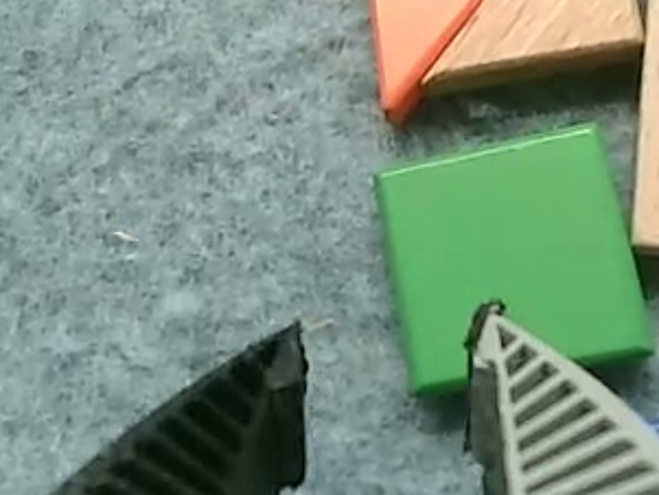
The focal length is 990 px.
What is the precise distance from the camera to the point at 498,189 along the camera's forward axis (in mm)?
147

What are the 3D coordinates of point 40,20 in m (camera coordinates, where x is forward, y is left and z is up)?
(0.185, 0.054, 0.042)

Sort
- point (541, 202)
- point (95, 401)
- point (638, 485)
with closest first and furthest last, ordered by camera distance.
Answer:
point (638, 485) → point (541, 202) → point (95, 401)

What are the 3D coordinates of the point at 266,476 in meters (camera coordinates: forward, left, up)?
(0.111, 0.007, -0.025)

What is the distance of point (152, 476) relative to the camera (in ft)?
0.324

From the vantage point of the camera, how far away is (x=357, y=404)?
0.155m

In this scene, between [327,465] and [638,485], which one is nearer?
[638,485]

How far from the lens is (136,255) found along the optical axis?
0.559 ft

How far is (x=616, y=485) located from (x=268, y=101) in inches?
3.90

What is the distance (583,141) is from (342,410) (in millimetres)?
56

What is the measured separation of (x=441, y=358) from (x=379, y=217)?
0.024m

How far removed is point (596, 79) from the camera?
6.13 inches

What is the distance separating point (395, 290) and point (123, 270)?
0.050 metres

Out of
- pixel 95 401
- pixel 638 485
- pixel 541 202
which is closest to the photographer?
pixel 638 485

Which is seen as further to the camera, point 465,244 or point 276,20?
point 276,20

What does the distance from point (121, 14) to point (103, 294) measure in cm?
5.2

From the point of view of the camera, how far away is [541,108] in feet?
0.516

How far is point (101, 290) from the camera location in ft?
0.560

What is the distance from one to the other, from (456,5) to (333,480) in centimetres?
7.7

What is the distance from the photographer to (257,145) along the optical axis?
0.554 ft

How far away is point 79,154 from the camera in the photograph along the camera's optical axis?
0.581ft

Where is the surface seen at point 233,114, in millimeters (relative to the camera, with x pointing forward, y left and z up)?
(171, 17, 23)

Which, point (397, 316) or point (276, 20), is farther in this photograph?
point (276, 20)
